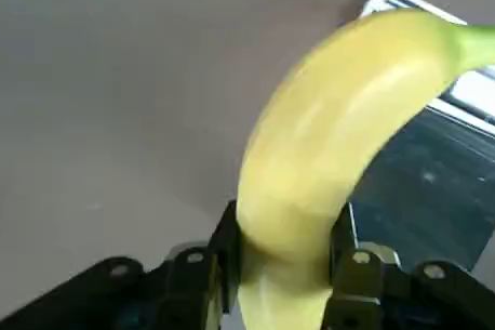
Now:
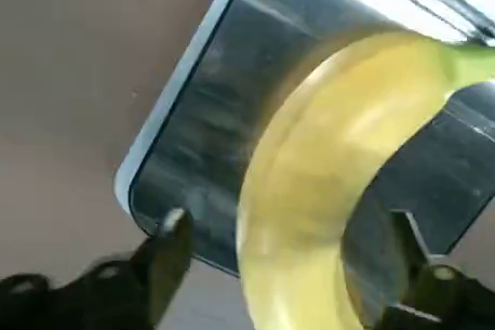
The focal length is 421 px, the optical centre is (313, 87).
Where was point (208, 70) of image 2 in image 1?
hidden
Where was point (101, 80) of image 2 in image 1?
[227, 168]
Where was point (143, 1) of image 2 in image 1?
[252, 116]
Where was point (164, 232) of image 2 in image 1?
on the gripper
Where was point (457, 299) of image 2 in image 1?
on the gripper
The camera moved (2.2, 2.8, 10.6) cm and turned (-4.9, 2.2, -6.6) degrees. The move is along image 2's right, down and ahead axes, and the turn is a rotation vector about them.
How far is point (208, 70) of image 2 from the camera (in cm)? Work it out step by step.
Match in image 1: hidden, so can't triangulate
Depth ≈ 17.3 cm
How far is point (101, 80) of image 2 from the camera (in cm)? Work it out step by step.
Match in image 1: (227, 168)
Lens distortion: small
Without the rotation = (227, 168) rotated by (4.9, -2.2, 6.6) degrees = (204, 121)
Parallax in x = 204 - 101 = 103 px
Pixels from centre = 204 - 313 = -109 px
Depth = (focal length × move right - pixels from centre × move ahead) / parallax = (421 × 2.2 - (-109) × 10.6) / 103 = (926.2 - (-1155.4)) / 103 = 2081.6 / 103 = 20.2 cm
